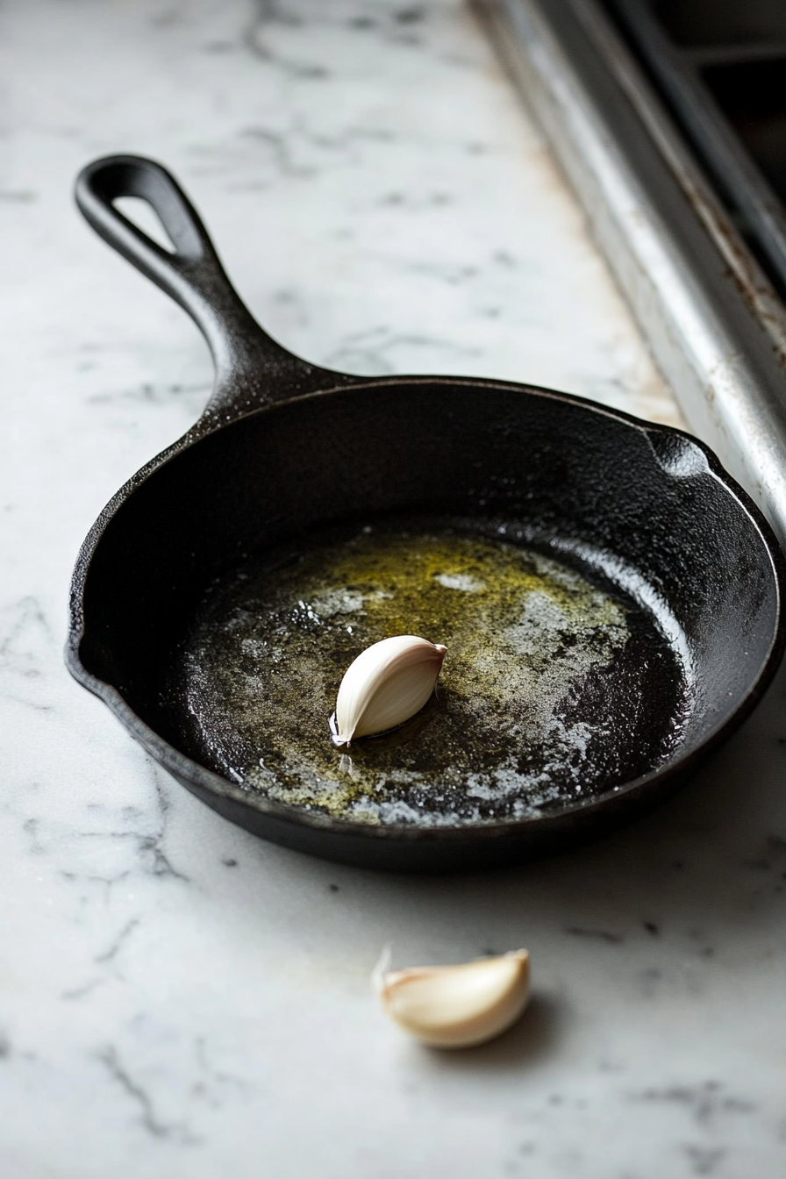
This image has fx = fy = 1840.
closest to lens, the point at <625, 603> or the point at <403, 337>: the point at <625, 603>
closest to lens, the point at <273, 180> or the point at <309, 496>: the point at <309, 496>
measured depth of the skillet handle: 483 mm
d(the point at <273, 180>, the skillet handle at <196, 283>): 132 mm
